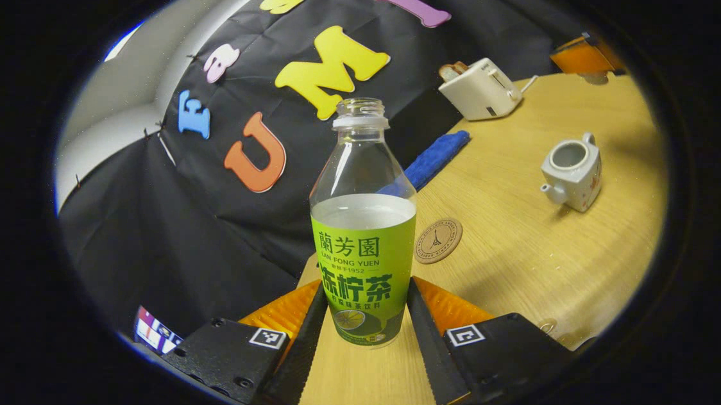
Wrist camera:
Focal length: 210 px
Tell me how far into the scene the surface at (326, 88) sits, measured from the camera. Answer in cm. Roughly is fine. Leave out the unit. Answer: 57
What's nearer the camera in this picture, the surface at (413, 222) or the surface at (189, 221)? Answer: surface at (413, 222)
What's the camera's distance to the surface at (345, 132), in cm? Roughly is fine. Leave out the unit. Answer: 10
Compute the depth of the surface at (211, 257) in camera coordinates. Answer in cm. Roughly is fine. Leave out the unit. Answer: 69
How long would a straight line from the surface at (345, 132) to the surface at (326, 88) be, in cm? Roughly is fine. Leave out the unit. Answer: 61
what depth is the surface at (264, 314) at
Answer in cm. Roughly is fine. Leave out the unit. Answer: 9
